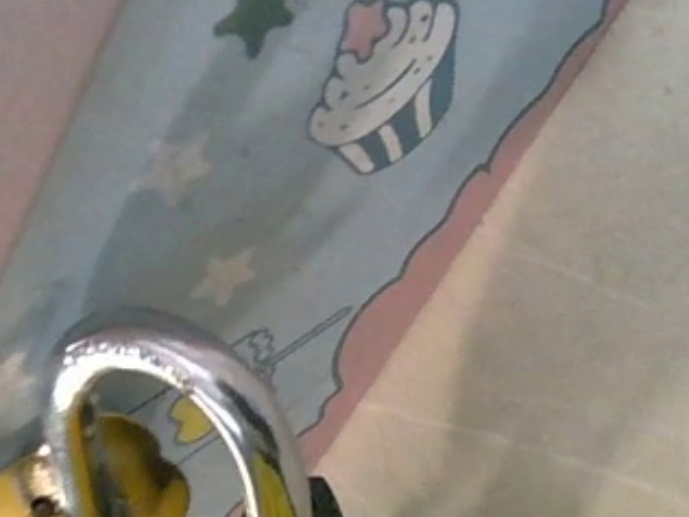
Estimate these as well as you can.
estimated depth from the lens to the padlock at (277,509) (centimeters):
7
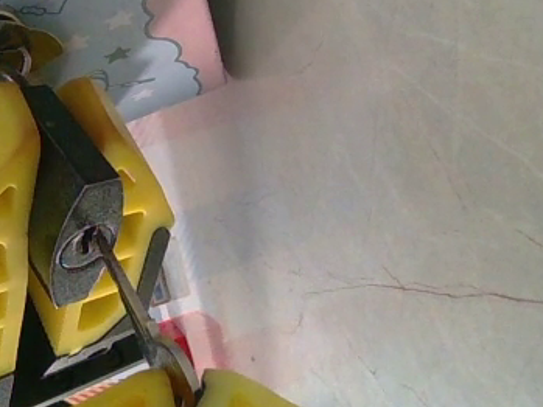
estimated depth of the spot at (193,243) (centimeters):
35
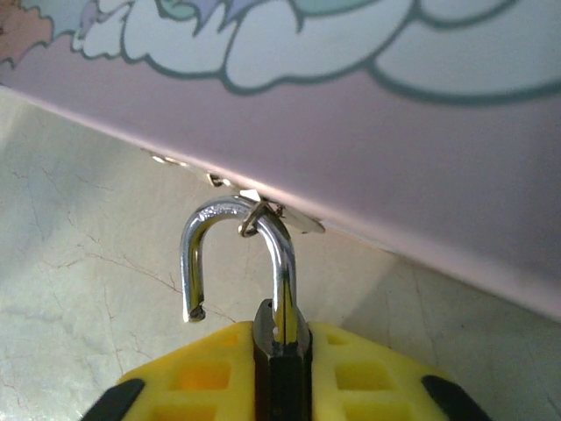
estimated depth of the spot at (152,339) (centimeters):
13
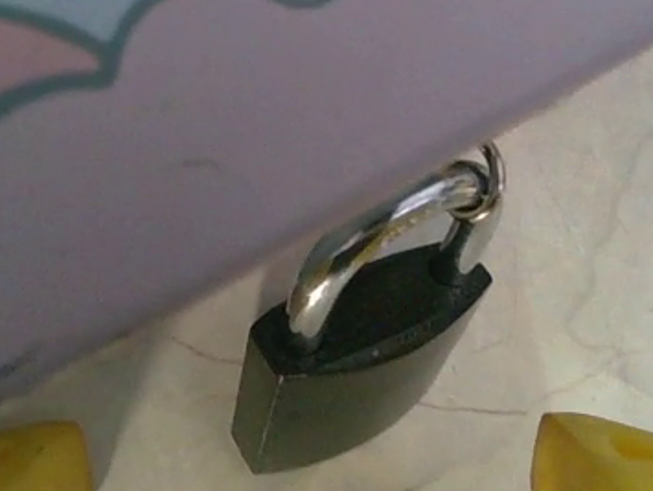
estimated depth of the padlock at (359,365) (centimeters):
9
